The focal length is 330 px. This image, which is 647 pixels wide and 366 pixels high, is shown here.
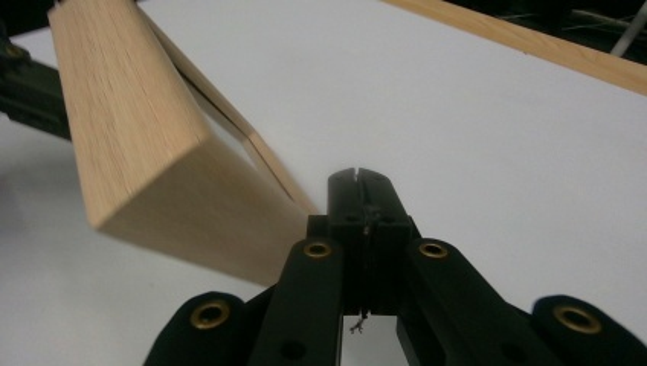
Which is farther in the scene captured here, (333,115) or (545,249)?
(333,115)

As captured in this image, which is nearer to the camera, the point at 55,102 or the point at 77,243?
the point at 55,102

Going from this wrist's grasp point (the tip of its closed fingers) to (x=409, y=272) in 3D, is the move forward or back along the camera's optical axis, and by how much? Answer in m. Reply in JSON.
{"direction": "back", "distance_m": 0.042}

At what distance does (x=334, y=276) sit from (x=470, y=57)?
0.314m

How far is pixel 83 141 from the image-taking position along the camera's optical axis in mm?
71

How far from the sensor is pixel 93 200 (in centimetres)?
7.0

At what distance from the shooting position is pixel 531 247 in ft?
0.599

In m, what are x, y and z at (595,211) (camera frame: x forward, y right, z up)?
(0.197, 0.163, -0.017)

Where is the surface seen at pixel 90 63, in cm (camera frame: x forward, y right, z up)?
(8.3, -5.8, 3.0)

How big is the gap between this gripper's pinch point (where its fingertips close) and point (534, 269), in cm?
12.7

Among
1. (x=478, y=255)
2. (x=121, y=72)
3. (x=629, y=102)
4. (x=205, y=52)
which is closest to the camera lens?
(x=121, y=72)

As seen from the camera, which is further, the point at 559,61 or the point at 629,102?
the point at 559,61

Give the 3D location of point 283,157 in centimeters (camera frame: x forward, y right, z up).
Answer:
(23.3, -2.8, 1.7)

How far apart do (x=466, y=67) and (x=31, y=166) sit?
1.168ft

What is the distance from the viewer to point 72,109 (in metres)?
0.075

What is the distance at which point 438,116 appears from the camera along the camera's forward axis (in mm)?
256

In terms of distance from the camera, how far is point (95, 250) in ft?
0.621

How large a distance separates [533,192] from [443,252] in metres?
0.172

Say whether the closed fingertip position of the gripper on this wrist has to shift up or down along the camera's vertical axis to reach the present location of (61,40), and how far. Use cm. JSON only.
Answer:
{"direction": "up", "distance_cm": 4.8}

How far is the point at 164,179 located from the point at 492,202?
192 mm

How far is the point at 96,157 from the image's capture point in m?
0.067

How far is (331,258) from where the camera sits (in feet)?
0.227

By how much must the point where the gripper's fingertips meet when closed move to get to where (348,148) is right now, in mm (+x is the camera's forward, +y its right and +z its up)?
(125, 10, 31)

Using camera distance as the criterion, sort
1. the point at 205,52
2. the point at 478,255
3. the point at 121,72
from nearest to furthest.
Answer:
the point at 121,72 < the point at 478,255 < the point at 205,52

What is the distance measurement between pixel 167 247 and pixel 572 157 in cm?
25.6

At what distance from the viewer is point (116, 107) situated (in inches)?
2.73

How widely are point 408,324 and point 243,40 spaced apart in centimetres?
34.2
